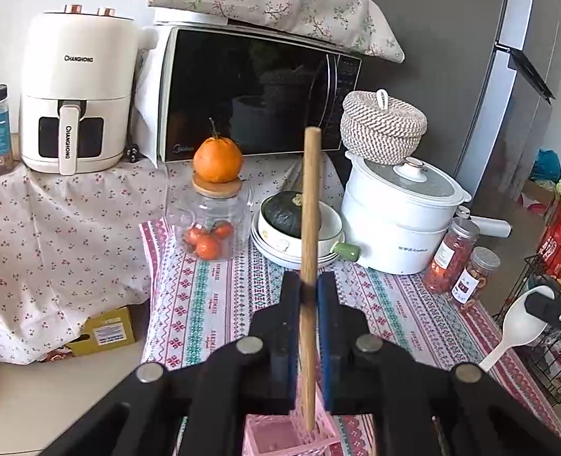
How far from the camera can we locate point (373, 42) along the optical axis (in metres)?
0.606

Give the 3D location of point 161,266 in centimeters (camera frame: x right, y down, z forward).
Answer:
(-19.9, 6.7, 51.4)

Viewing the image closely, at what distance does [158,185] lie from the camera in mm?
605

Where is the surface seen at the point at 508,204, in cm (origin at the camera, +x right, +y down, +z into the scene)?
(94.7, -7.8, 109.5)

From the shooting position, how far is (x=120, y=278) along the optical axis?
65.4cm

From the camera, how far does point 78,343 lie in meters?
0.587

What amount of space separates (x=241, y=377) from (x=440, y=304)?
567 mm

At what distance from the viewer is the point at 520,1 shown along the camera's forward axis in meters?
0.434

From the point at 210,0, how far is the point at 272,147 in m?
0.351

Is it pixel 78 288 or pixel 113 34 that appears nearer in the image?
pixel 113 34

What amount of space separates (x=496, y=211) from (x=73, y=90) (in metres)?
1.260

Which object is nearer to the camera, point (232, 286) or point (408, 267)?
point (232, 286)

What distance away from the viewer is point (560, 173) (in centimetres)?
188.4

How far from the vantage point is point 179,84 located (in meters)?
0.477

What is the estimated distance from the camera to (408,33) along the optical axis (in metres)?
0.703

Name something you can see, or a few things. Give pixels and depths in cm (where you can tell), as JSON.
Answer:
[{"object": "white spoon", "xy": [521, 324], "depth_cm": 18.9}, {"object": "pink basket", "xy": [288, 444]}, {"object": "wooden chopstick", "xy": [309, 237], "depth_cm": 13.3}, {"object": "striped tablecloth", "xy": [217, 306], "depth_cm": 45.4}]

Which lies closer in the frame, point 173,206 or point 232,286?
point 232,286

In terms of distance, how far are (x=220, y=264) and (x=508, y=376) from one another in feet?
1.703
